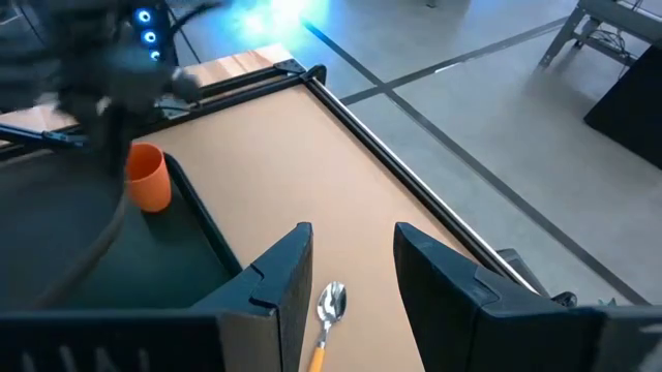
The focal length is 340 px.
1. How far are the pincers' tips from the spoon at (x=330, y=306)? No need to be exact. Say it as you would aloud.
forty-three centimetres
